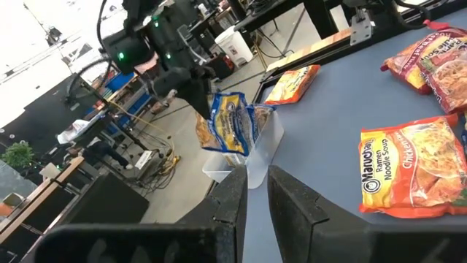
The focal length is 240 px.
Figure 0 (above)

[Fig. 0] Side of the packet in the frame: right.
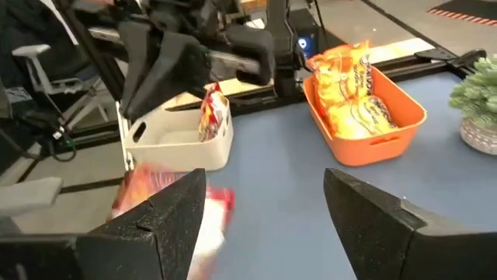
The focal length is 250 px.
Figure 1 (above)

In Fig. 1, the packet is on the right.
